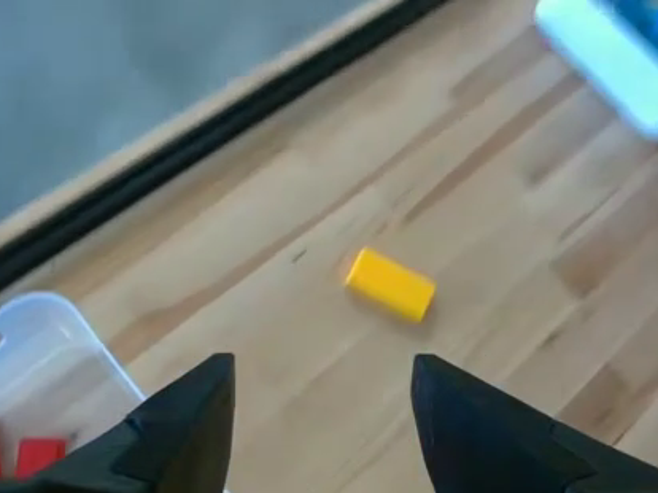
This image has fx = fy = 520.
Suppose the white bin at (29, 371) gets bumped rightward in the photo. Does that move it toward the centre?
yes
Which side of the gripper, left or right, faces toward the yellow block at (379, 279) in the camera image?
right
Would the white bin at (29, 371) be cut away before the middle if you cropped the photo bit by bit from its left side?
yes
